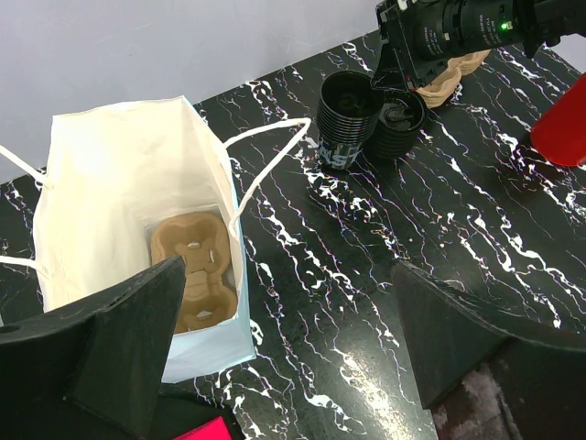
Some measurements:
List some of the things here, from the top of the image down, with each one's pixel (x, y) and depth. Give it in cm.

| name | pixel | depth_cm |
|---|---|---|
| black plastic cup | [349, 109] | 55.4 |
| black plastic cup | [403, 115] | 56.1 |
| red cup | [559, 135] | 59.1 |
| white paper bag | [114, 172] | 37.3 |
| brown cardboard cup carrier | [201, 239] | 52.7 |

